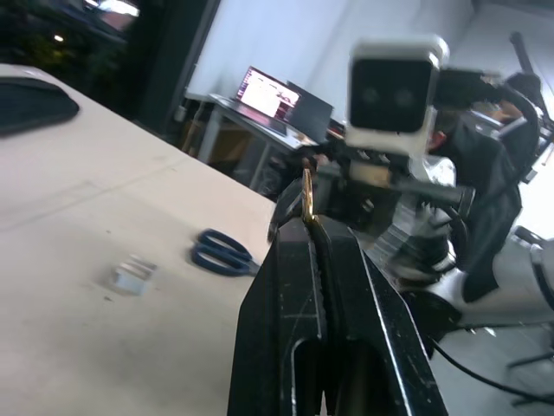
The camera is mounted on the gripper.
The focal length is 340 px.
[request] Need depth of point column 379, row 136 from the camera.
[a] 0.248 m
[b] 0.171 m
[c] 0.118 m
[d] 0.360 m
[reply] [b]
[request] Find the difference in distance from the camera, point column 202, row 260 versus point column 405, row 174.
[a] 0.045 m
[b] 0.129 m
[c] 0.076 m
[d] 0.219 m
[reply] [d]
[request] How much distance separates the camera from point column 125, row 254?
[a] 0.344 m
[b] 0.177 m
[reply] [a]
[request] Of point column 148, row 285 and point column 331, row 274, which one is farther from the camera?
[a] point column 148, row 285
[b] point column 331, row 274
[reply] [a]
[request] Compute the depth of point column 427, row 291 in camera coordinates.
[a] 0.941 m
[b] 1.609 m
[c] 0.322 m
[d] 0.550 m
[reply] [c]
